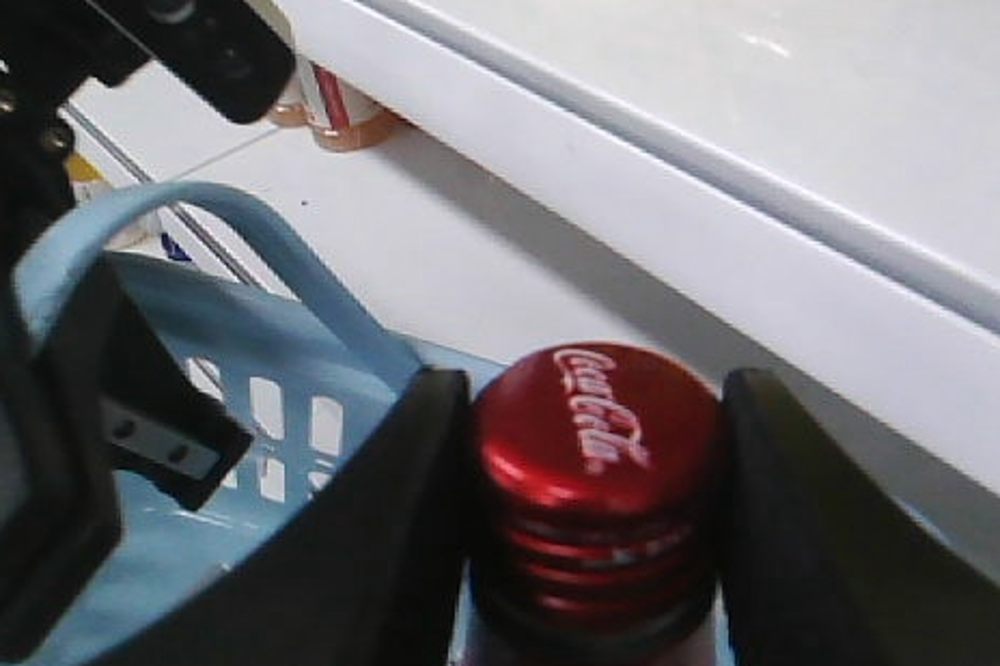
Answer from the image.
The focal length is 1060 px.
Cropping away the upper part of the picture bit by bit, which of the pale blue handle or the red ribbed cap at (602, 440) is the last to remain?
Answer:
The red ribbed cap.
If a printer prints this photo starting from its top edge, which of the pale blue handle or the red ribbed cap at (602, 440) gets printed first?
Answer:
The pale blue handle.
If a divider is placed between the pale blue handle and the red ribbed cap at (602, 440), on which side of it in the image does the pale blue handle end up, right or left?
Answer:
Left.
What sign is the pale blue handle's horizontal offset from centre if rightward counts as positive, negative or positive?
Answer:
Negative.
